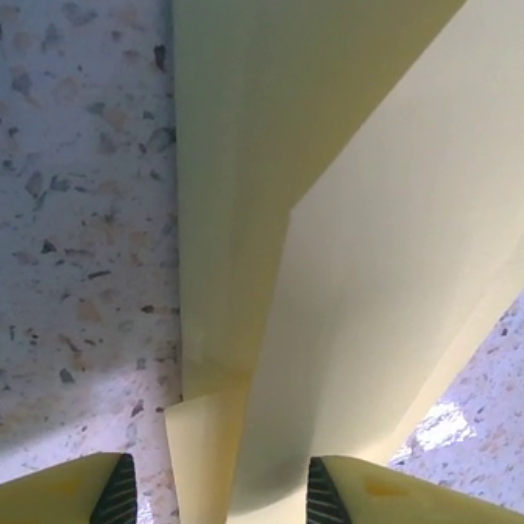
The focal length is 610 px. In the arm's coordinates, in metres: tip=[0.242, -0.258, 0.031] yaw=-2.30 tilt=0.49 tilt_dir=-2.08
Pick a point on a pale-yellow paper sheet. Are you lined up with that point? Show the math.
Pale-yellow paper sheet: at (403, 56)
Going straight down, the gripper lands at: (172, 414)
Error right in the image ≈ 0.018 m
Error up in the image ≈ 0.062 m
Image right, in the arm's axes = (cos(yaw), sin(yaw)) = (cos(-2.30), sin(-2.30)) = (-0.666, -0.746)
Image up, in the arm's axes = (-sin(yaw), cos(yaw)) = (0.746, -0.666)
Move = error right * image right + error up * image up = 0.018 * (-0.666, -0.746) + 0.062 * (0.746, -0.666) = (0.034, -0.055) m
Goal = tip + move = (0.242, -0.258) + (0.034, -0.055) = (0.276, -0.313) m
Distance to move = sqrt(0.034^2 + (-0.055)^2) = 0.065 m
Lined up (within 0.02 m)? 0.065 >= 0.02, so no
